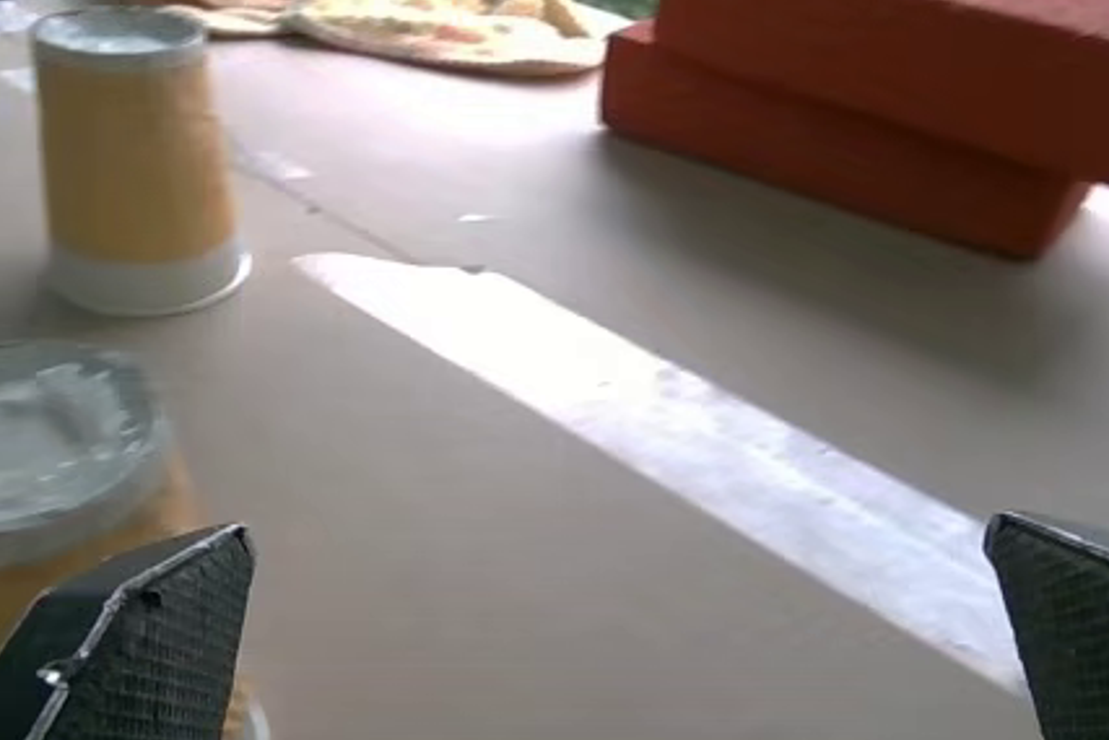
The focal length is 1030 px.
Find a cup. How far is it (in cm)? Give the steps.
Position in the image: (138, 209)
Endpoints: (43, 167), (224, 155)
Size in pixels = √((224 - 43)² + (167 - 155)²) = 181 px
Real size ≈ 5.8 cm
Distance = focal length · real size / size in pixels = 1030 · 5.8 / 181 = 33.0 cm
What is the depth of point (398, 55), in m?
0.613
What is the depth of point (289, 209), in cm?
42.2
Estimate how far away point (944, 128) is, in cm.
41.9
